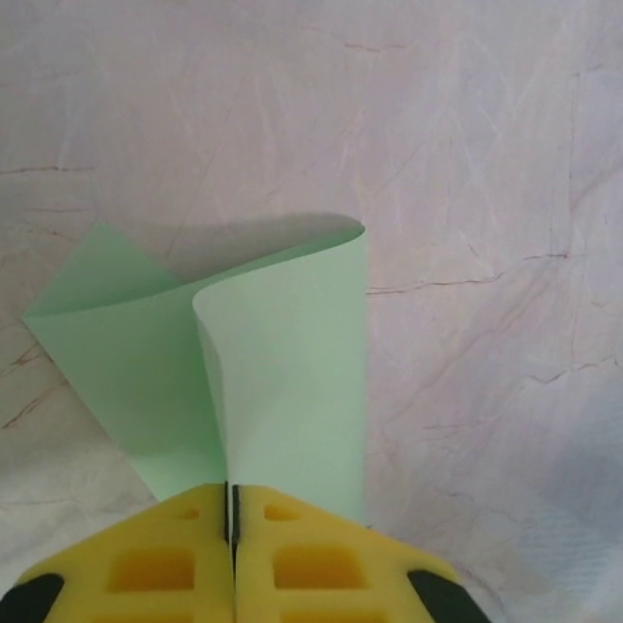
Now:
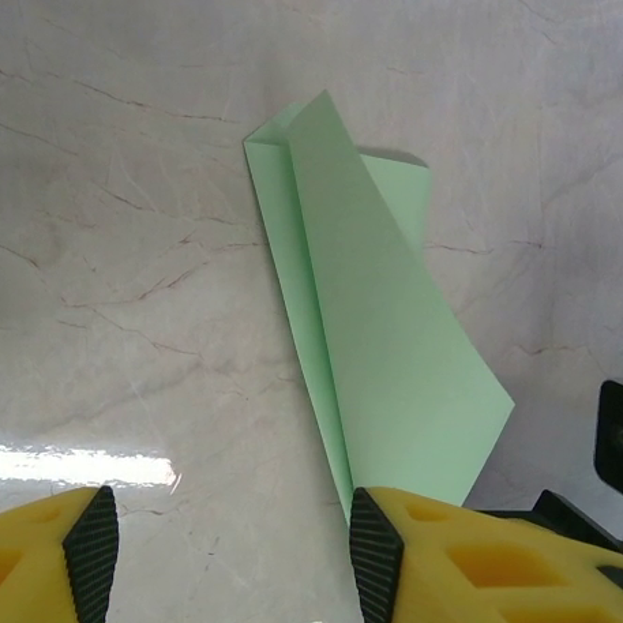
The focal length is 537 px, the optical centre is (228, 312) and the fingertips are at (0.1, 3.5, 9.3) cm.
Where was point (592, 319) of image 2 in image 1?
[622, 326]
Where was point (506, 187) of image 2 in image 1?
[524, 190]
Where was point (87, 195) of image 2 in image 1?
out of view
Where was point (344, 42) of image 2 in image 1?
[271, 11]
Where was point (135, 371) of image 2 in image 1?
out of view
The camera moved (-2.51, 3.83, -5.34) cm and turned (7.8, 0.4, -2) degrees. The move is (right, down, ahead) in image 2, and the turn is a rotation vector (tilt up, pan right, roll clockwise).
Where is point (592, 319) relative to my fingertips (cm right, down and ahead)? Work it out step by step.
In image 1: (622, 326)
Lens distortion: small
Without the rotation = (622, 326) rotated by (-7.8, -0.4, 2) degrees = (620, 414)
Shift in y = 414 - 319 = 95 px
Pixels from centre = 414 - 312 = 102 px
Depth = (focal length × move down - pixels from centre × move ahead) / shift = (537 × 3.83 - 102 × (-5.34)) / 95 = (2056.71 - (-544.68)) / 95 = 2601.39 / 95 = 27.4 cm
Right of the camera ≈ 18.8 cm
Down from the camera ≈ 0.4 cm
Offset = (right, down, depth) - fingertips = (18.8, 0.4, 27.4) - (0.1, 3.5, 9.3) = (18.7, -3.1, 18.1) cm
Would the fingertips close on that exact spot? no
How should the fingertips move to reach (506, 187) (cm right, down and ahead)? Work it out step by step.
In image 1: (524, 190)
Lens distortion: small
Without the rotation = (524, 190) rotated by (-7.8, -0.4, 2) degrees = (516, 275)
Shift in y = 275 - 187 = 88 px
Pixels from centre = 275 - 312 = -37 px
Depth = (focal length × move down - pixels from centre × move ahead) / shift = (537 × 3.83 - (-37) × (-5.34)) / 88 = (2056.71 - 197.58) / 88 = 1859.13 / 88 = 21.1 cm
Right of the camera ≈ 11.1 cm
Down from the camera ≈ -5.0 cm
Offset = (right, down, depth) - fingertips = (11.1, -5.0, 21.1) - (0.1, 3.5, 9.3) = (11.0, -8.5, 11.8) cm
Would the fingertips close on that exact spot? no
